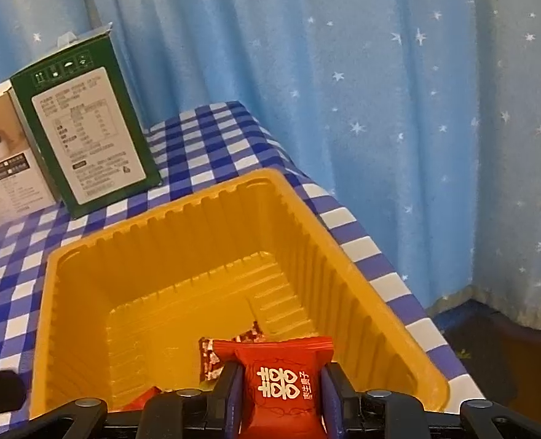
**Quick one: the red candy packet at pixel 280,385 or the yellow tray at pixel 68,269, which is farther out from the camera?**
The yellow tray

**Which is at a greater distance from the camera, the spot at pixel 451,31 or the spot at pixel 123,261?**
The spot at pixel 451,31

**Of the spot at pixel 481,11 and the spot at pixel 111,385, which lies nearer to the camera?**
The spot at pixel 111,385

